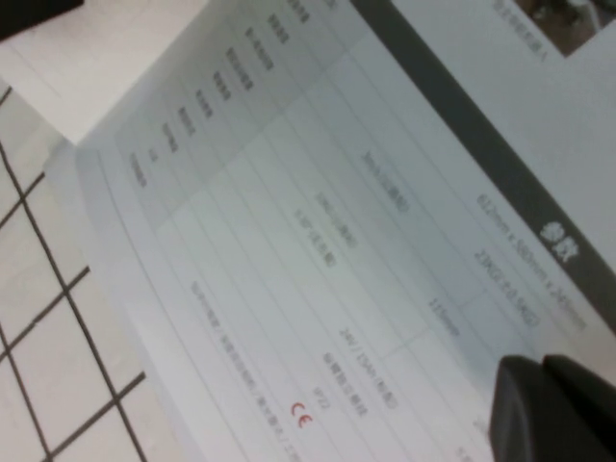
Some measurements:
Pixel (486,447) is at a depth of 14.1 centimeters.
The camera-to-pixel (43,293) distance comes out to 23.5 centimeters.
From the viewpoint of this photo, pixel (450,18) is 15.4 centimeters away.
